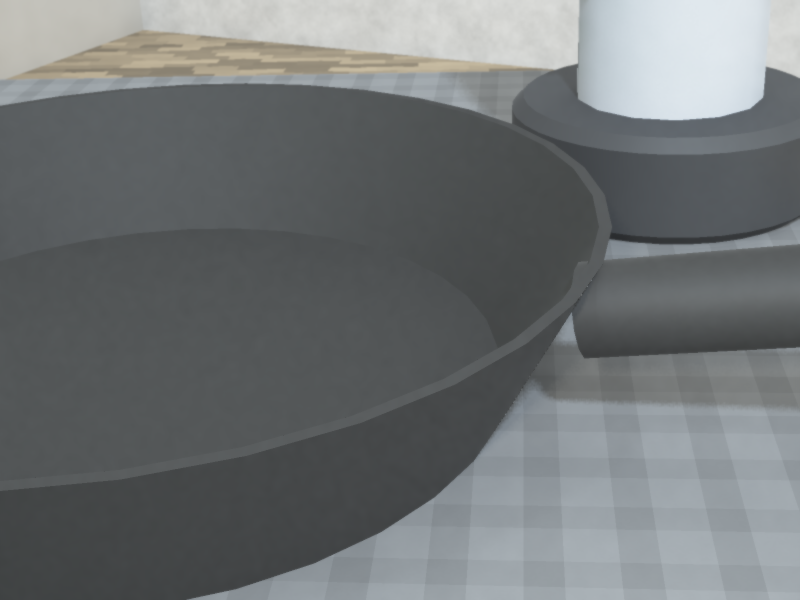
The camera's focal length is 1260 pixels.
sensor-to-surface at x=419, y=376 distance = 32 centimeters
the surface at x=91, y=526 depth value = 22 centimeters
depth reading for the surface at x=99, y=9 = 369 centimeters
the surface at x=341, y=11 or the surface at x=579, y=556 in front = The surface at x=579, y=556
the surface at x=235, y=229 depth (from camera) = 41 centimeters
